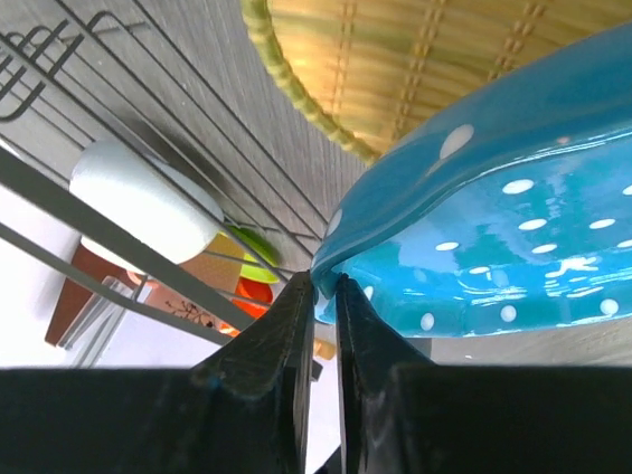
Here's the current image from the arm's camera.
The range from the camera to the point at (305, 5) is 0.166 metres.
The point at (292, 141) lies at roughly 0.290 metres from the camera.
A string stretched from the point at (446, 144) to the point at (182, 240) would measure 0.287 metres.
